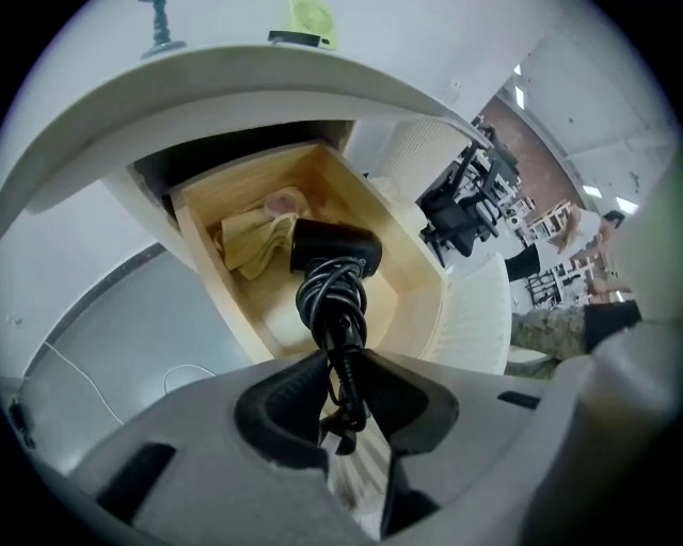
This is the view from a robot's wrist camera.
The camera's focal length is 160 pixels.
### Point to a black hair dryer, then give the depth in inches. Don't guess: give "missing" if it isn't shown.
column 333, row 251, 7.2 in

### Which is nearer to us in this shot, the open wooden drawer at column 203, row 267 or the spot at pixel column 483, row 287? Don't guess: give "missing" if it isn't shown.
The open wooden drawer at column 203, row 267, it seems.

